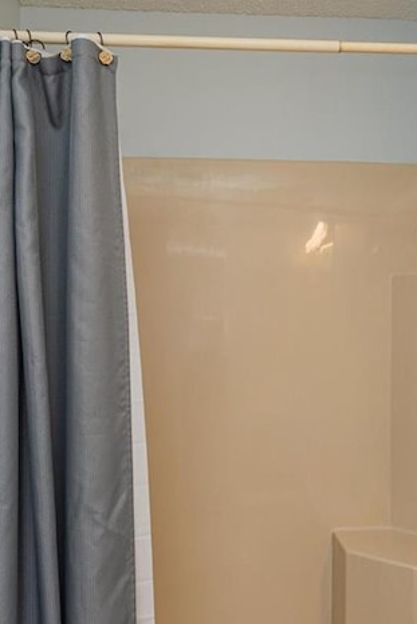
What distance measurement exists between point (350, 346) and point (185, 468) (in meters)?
0.75

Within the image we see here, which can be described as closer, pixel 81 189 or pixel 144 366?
pixel 81 189

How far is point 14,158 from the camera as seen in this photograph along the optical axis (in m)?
1.44

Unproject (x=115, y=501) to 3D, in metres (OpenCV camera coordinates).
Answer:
(-0.21, 0.43, 1.38)

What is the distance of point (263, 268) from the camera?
2302mm

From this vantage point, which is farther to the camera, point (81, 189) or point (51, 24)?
point (51, 24)

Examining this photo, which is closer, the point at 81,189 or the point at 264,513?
the point at 81,189

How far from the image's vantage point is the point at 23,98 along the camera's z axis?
1.45m

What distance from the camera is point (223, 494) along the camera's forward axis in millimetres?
2232

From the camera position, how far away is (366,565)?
1962mm

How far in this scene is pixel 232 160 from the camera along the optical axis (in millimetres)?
2330

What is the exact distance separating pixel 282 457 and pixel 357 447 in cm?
28

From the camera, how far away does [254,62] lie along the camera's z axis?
7.71 ft

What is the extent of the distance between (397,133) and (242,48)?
1073 mm

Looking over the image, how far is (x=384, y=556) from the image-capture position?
6.40 feet

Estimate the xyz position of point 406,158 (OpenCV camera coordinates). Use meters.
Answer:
(0.73, -0.55, 2.35)

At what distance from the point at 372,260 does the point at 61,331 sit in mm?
1286

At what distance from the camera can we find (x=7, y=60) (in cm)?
146

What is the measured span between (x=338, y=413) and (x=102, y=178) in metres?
1.26

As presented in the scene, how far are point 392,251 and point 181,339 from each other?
838 mm

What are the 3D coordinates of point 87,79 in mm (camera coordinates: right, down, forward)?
(-260, -500, 1480)
